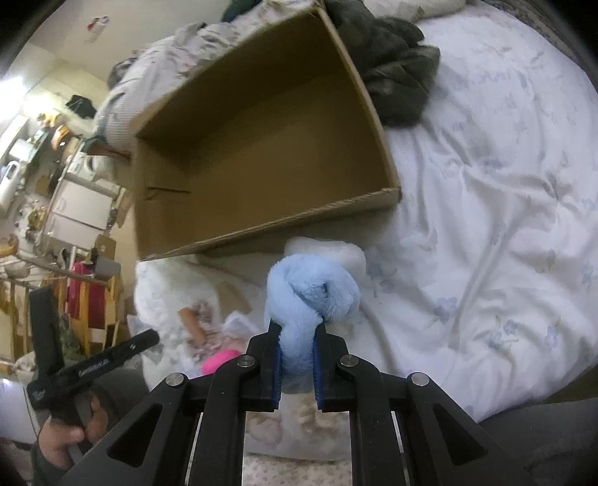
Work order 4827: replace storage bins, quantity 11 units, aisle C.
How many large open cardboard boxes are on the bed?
One

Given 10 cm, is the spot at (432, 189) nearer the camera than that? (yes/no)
No

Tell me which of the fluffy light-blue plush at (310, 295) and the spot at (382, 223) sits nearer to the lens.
The fluffy light-blue plush at (310, 295) is closest.

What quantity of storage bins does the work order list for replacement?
11 units

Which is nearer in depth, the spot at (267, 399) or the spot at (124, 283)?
The nearer one is the spot at (267, 399).

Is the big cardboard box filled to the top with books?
No, there are no books in the box.

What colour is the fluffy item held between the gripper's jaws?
Light blue

